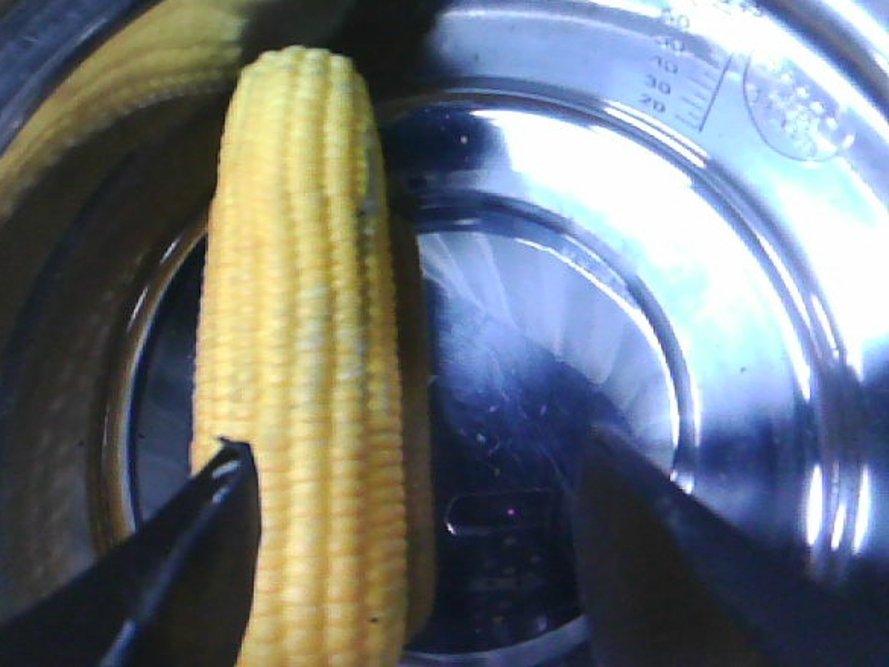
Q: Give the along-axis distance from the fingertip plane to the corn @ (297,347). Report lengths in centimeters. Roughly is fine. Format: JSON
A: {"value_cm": 4}
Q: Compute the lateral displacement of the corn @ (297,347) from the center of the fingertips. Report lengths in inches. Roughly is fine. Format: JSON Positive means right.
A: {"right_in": -1}
